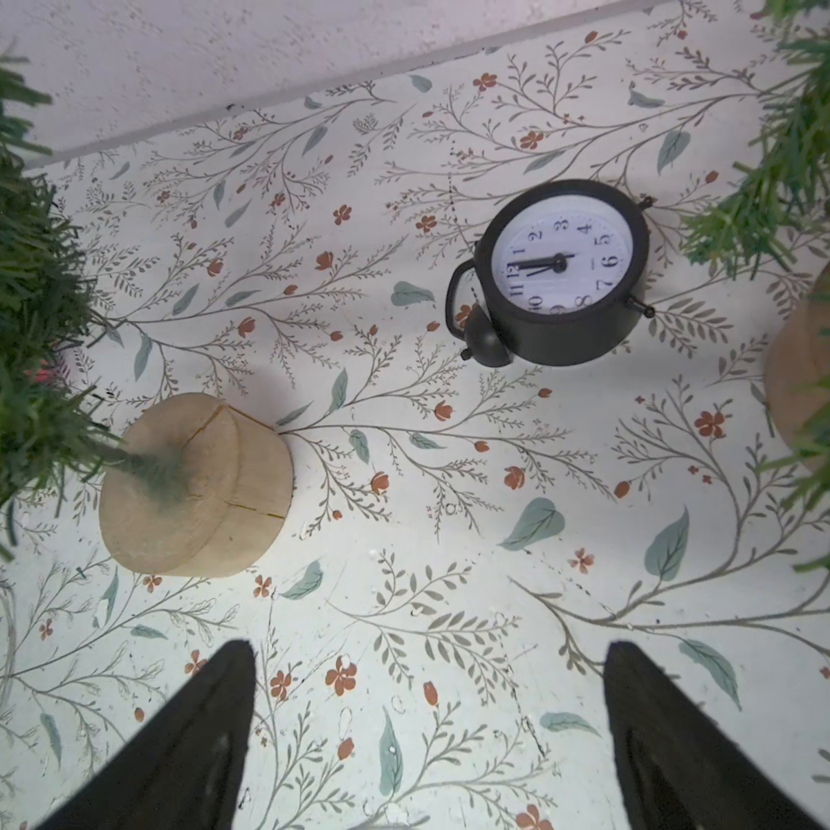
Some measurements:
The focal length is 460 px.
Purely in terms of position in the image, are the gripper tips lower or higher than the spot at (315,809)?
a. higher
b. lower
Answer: a
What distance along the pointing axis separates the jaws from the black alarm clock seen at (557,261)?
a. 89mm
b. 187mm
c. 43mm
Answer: b
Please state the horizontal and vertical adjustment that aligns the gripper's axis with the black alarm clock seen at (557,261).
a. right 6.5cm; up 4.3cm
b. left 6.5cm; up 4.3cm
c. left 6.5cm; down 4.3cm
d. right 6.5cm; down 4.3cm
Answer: a
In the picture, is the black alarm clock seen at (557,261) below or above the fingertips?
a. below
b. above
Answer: b
